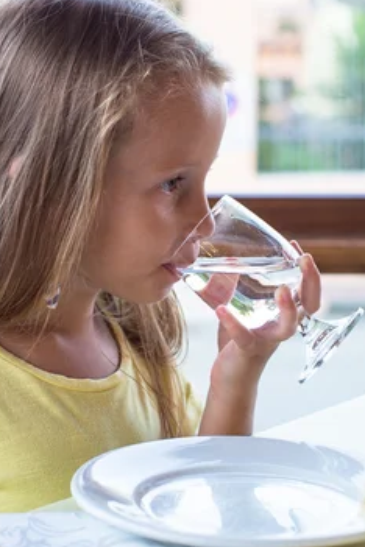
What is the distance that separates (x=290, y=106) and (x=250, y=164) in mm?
722

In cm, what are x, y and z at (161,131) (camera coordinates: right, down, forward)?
(-2, -15, 122)

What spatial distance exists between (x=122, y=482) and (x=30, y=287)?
446mm

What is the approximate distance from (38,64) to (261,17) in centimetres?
870

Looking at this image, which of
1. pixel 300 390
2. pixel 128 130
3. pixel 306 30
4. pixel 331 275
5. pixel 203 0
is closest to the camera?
pixel 128 130

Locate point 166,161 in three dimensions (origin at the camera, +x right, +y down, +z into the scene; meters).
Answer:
(-0.02, -0.12, 1.22)

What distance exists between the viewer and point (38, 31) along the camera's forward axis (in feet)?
4.07

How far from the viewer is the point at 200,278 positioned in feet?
3.71

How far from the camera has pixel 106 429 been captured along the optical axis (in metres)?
1.25

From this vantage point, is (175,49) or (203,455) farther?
(175,49)

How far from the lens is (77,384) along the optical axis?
1246 millimetres

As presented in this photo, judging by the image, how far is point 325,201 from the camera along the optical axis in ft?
7.36

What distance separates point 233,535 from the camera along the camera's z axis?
2.40 feet

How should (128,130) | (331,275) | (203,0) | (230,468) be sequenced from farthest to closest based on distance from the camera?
(203,0) > (331,275) > (128,130) > (230,468)

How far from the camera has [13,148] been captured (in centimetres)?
124

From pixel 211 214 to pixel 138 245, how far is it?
130 millimetres

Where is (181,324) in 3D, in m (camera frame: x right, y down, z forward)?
(0.00, 0.07, 1.54)

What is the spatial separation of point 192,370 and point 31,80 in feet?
9.61

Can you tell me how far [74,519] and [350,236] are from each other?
1546 mm

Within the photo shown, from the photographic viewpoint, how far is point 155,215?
1.21m

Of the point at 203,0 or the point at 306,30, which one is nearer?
the point at 203,0

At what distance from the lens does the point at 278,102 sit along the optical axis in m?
9.18

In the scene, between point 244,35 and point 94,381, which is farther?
point 244,35
